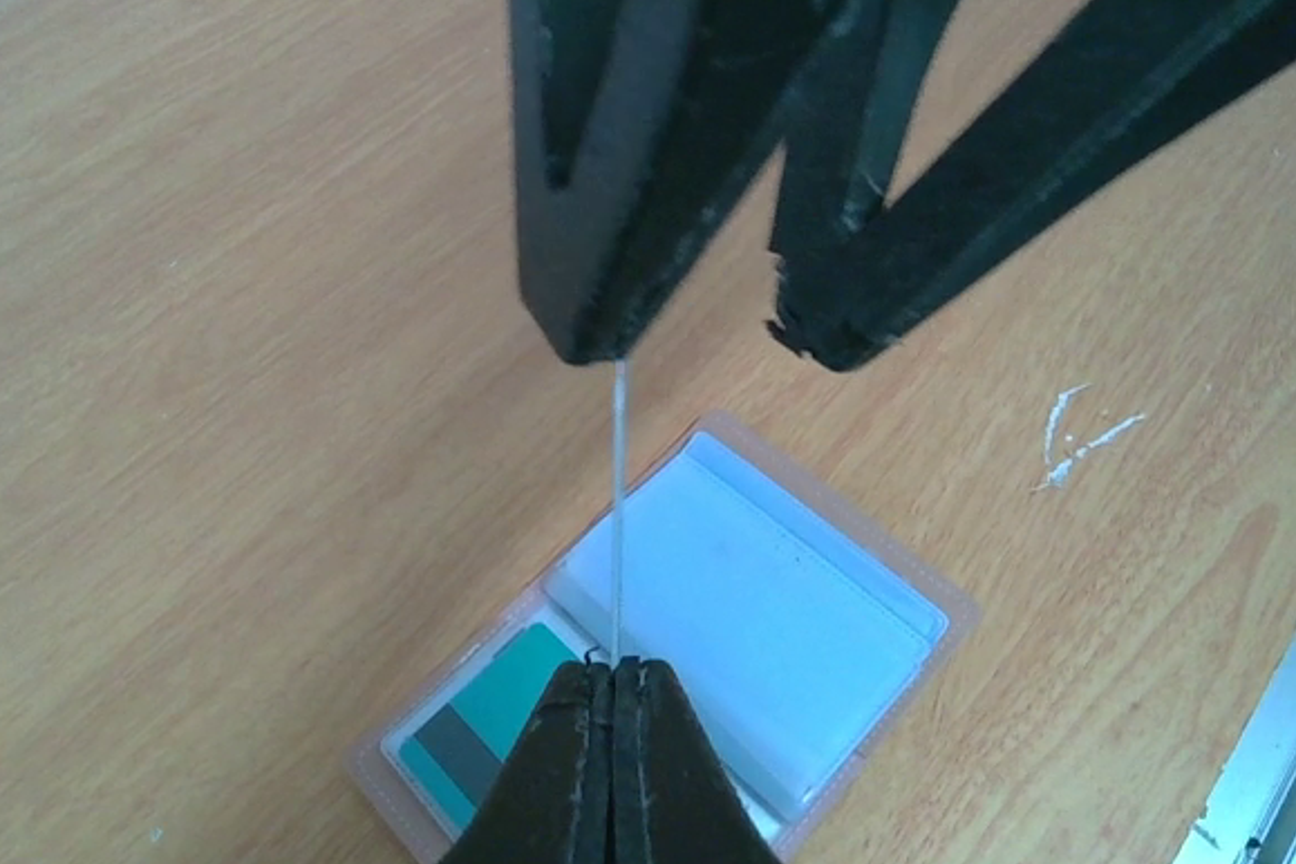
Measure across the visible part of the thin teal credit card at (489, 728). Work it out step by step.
Real size ≈ 5.4 cm
Endpoints: (426, 792), (570, 648)
Size in the image = √((570 - 426)² + (792 - 648)²) = 204 px
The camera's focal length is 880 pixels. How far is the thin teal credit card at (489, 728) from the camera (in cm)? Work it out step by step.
Depth = focal length · real size / size in the image = 880 · 5.4 / 204 = 23.3 cm
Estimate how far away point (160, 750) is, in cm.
25.2
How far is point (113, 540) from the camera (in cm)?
29.4
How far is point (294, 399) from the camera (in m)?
0.323
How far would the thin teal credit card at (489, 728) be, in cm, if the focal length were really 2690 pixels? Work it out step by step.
Depth = focal length · real size / size in the image = 2690 · 5.4 / 204 = 71.2 cm
